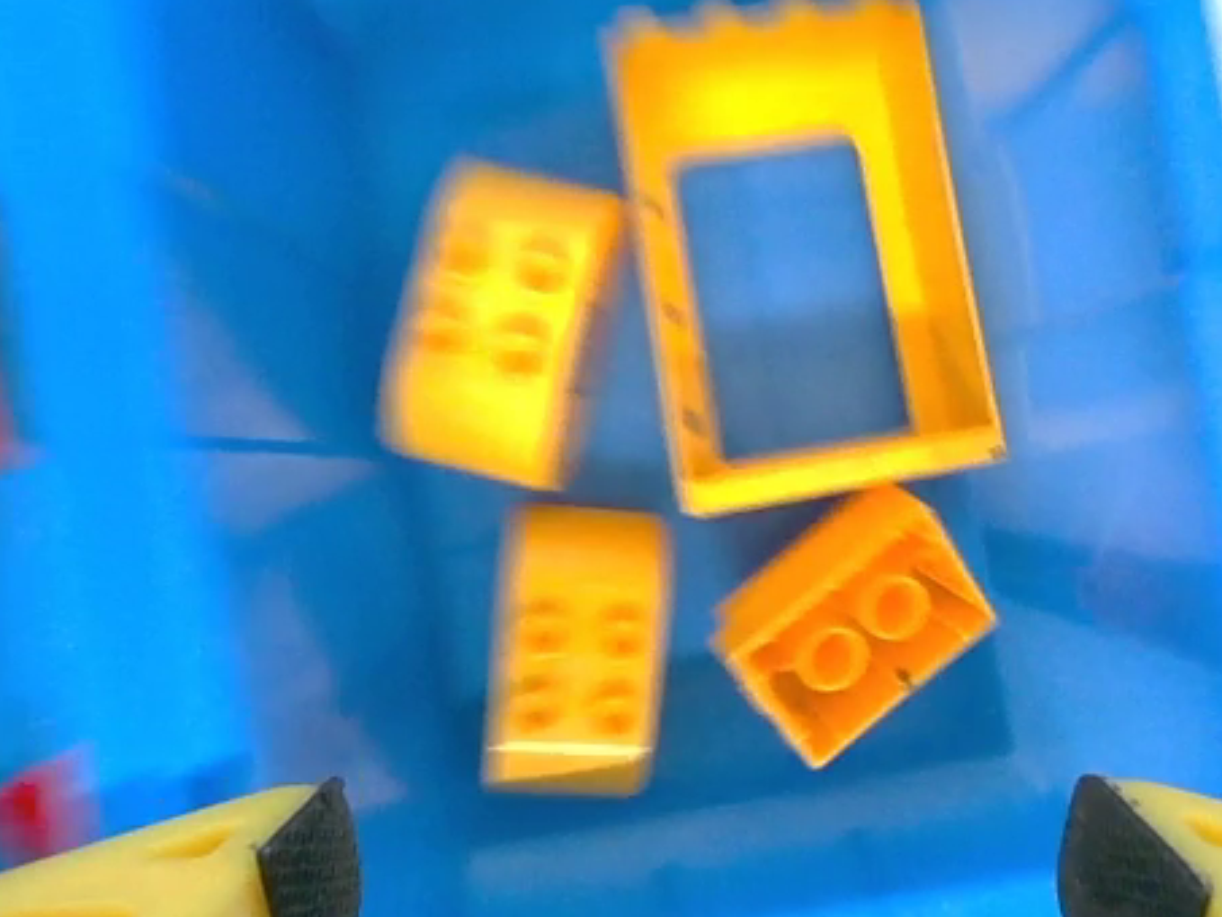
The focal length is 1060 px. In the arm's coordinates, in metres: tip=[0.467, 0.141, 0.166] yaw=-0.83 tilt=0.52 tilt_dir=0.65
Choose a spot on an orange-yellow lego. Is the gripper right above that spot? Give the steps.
Orange-yellow lego: pixel (869, 605)
Spot straight below the gripper: (672, 630)
Error right in the image ≈ 0.039 m
Error up in the image ≈ 0.008 m
Image right, in the arm's axes = (cos(yaw), sin(yaw)) = (cos(-0.83), sin(-0.83)) = (0.675, -0.738)
Image up, in the arm's axes = (-sin(yaw), cos(yaw)) = (0.738, 0.675)
Move = error right · image right + error up · image up = 0.039 · (0.675, -0.738) + 0.008 · (0.738, 0.675) = (0.032, -0.023) m
Target = tip + move = (0.467, 0.141) + (0.032, -0.023) = (0.499, 0.118) m
Distance to move = √(0.032² + (-0.023)²) = 0.039 m
Lined up (within 0.02 m)? 0.039 ≥ 0.02, so no
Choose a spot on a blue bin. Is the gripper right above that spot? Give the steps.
Blue bin: pixel (198, 31)
Spot straight below the gripper: (672, 630)
Error right in the image ≈ -0.077 m
Error up in the image ≈ 0.106 m
Image right, in the arm's axes = (cos(yaw), sin(yaw)) = (cos(-0.83), sin(-0.83)) = (0.675, -0.738)
Image up, in the arm's axes = (-sin(yaw), cos(yaw)) = (0.738, 0.675)
Move = error right · image right + error up · image up = -0.077 · (0.675, -0.738) + 0.106 · (0.738, 0.675) = (0.026, 0.128) m
Target = tip + move = (0.467, 0.141) + (0.026, 0.128) = (0.493, 0.269) m
Distance to move = √(0.026² + 0.128²) = 0.131 m
Lined up (within 0.02 m)? 0.131 ≥ 0.02, so no
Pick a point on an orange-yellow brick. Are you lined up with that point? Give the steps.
Orange-yellow brick: pixel (516, 262)
Spot straight below the gripper: (672, 630)
Error right in the image ≈ -0.031 m
Error up in the image ≈ 0.077 m
Image right, in the arm's axes = (cos(yaw), sin(yaw)) = (cos(-0.83), sin(-0.83)) = (0.675, -0.738)
Image up, in the arm's axes = (-sin(yaw), cos(yaw)) = (0.738, 0.675)
Move = error right · image right + error up · image up = -0.031 · (0.675, -0.738) + 0.077 · (0.738, 0.675) = (0.036, 0.075) m
Target = tip + move = (0.467, 0.141) + (0.036, 0.075) = (0.503, 0.216) m
Distance to move = √(0.036² + 0.075²) = 0.083 m
Lined up (within 0.02 m)? 0.083 ≥ 0.02, so no
